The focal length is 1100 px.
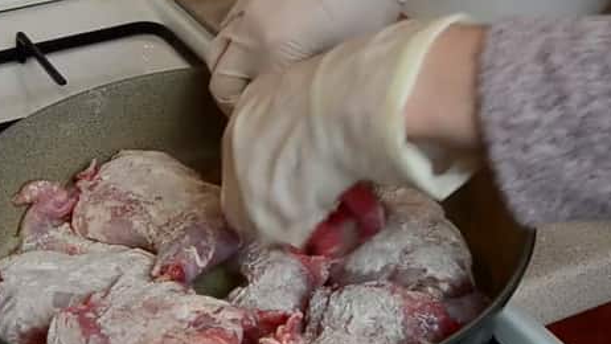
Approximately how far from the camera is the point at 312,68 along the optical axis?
53 centimetres

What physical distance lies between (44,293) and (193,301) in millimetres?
76

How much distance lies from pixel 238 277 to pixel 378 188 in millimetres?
90

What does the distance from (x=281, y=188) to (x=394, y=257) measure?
0.07 m

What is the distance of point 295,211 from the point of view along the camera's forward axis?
1.77ft

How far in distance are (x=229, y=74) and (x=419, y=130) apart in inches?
7.3

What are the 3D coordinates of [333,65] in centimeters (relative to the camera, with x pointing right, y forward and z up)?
(1, 52, 5)

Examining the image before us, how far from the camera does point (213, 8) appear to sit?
87 cm

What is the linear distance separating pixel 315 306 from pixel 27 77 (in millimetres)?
351

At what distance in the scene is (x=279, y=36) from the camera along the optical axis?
2.02ft

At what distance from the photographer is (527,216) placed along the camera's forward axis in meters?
0.47

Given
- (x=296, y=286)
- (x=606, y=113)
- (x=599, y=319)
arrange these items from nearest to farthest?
(x=606, y=113)
(x=296, y=286)
(x=599, y=319)

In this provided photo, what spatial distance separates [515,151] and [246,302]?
6.5 inches

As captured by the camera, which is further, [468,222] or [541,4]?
[541,4]

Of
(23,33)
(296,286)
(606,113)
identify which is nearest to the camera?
(606,113)

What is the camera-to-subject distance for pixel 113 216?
60 cm

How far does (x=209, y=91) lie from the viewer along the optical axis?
2.23 feet

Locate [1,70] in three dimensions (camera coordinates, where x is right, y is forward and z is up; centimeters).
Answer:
(-22, 78, 7)

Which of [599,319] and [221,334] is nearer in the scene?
[221,334]

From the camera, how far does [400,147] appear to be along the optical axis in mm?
477

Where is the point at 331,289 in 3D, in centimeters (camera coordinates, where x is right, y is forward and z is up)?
(1, 55, -6)

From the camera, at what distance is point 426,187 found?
49 cm
